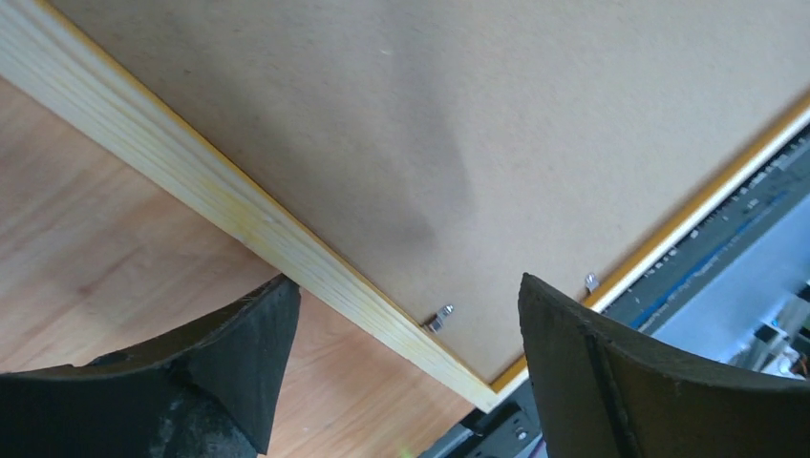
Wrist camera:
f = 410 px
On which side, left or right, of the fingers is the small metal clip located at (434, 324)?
right
